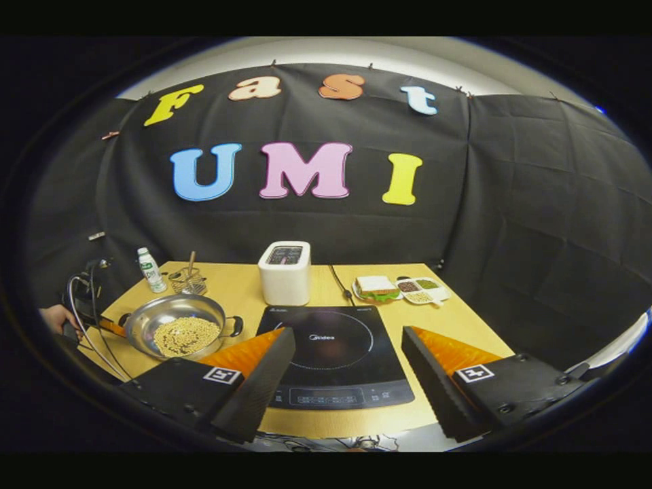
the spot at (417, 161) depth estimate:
84.5 cm
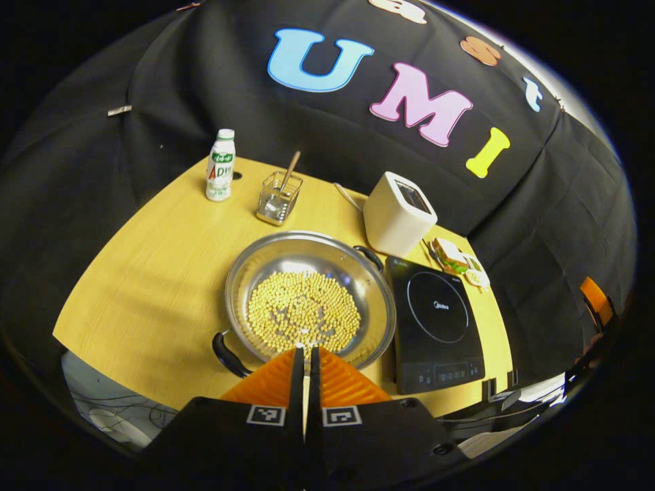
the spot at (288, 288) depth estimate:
37.1 cm
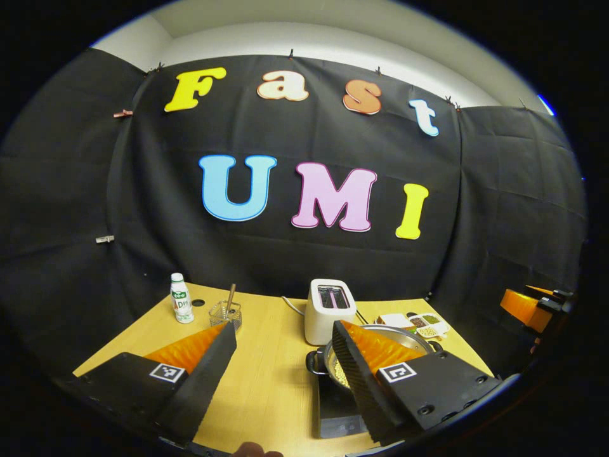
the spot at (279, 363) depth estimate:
43.8 cm
